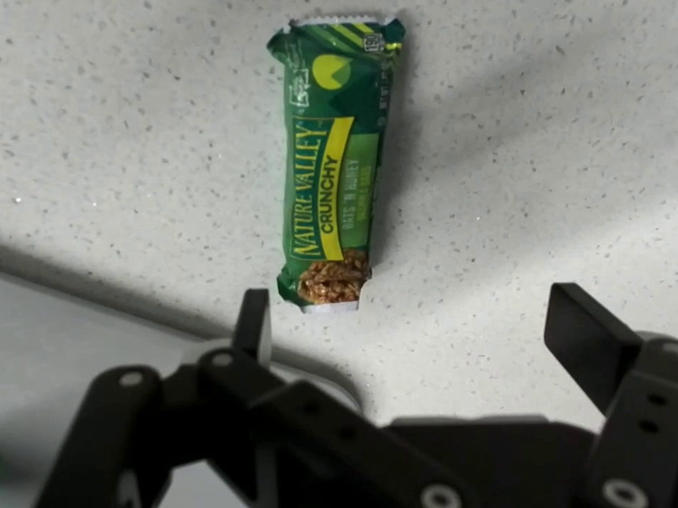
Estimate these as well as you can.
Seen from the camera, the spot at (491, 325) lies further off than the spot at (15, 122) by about 0.11 m.
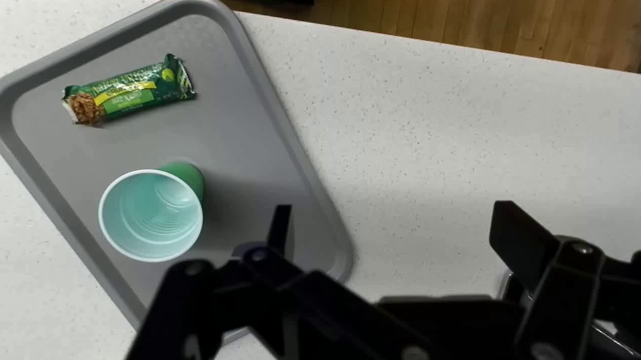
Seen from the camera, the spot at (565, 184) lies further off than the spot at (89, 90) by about 0.14 m.
